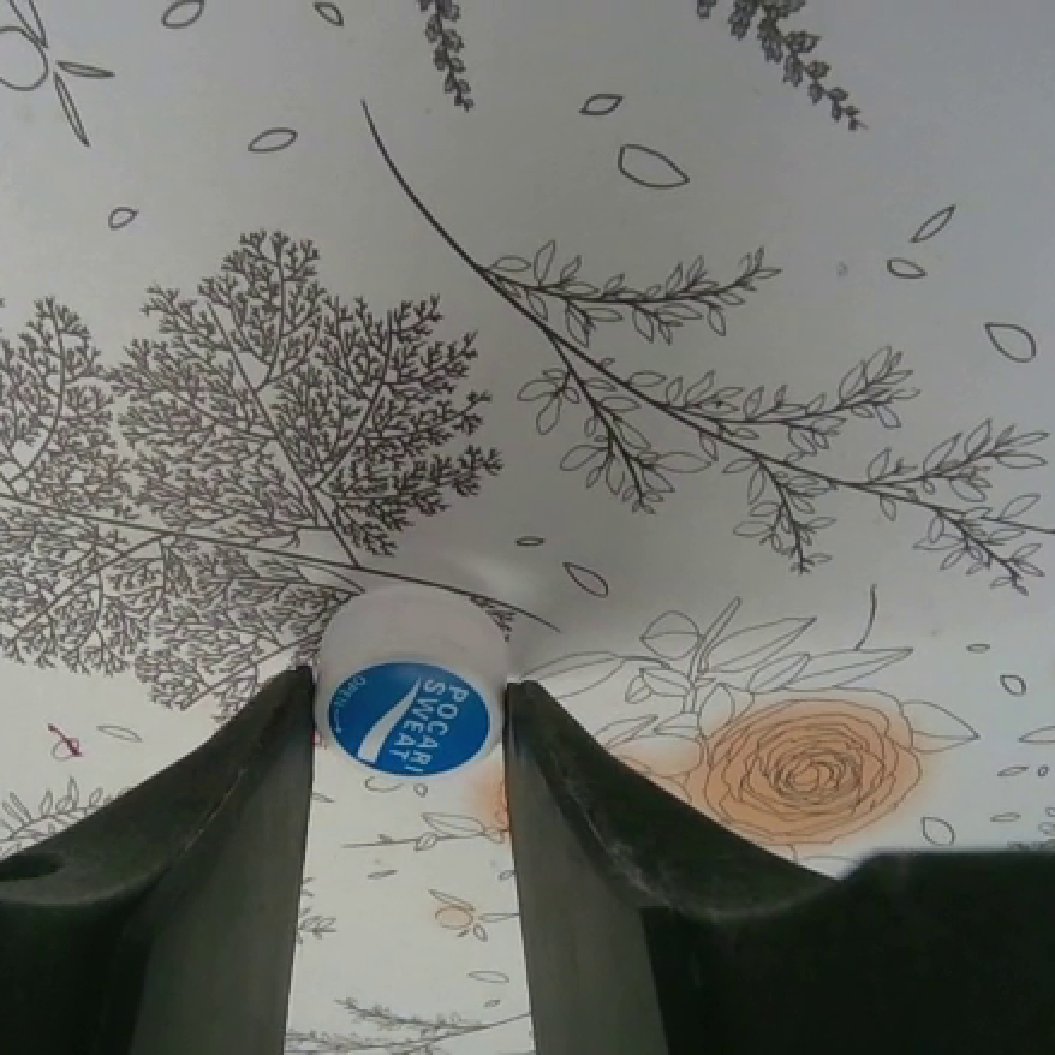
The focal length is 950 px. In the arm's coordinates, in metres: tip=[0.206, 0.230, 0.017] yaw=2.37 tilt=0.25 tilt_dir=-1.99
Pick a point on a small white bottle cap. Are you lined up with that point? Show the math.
Small white bottle cap: pixel (407, 698)
Where the gripper would land: (407, 694)
Offset right in the image ≈ 0.001 m
Offset up in the image ≈ 0.008 m
Image right, in the arm's axes = (cos(yaw), sin(yaw)) = (cos(2.37), sin(2.37)) = (-0.717, 0.697)
Image up, in the arm's axes = (-sin(yaw), cos(yaw)) = (-0.697, -0.717)
Move = offset right * image right + offset up * image up = 0.001 * (-0.717, 0.697) + 0.008 * (-0.697, -0.717) = (-0.006, -0.005) m
New position = tip + move = (0.206, 0.230) + (-0.006, -0.005) = (0.200, 0.225) m
Distance to move = sqrt((-0.006)^2 + (-0.005)^2) = 0.008 m
Lined up (within 0.02 m)? 0.008 < 0.02, so yes
